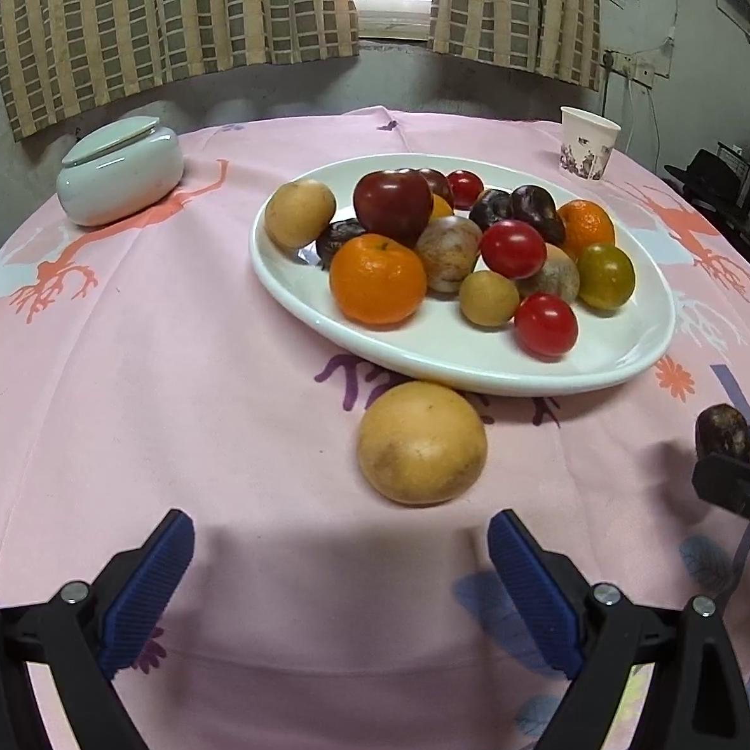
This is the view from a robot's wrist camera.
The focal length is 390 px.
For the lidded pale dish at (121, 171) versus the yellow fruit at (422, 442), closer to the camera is the yellow fruit.
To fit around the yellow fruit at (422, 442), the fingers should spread 0.045 meters.
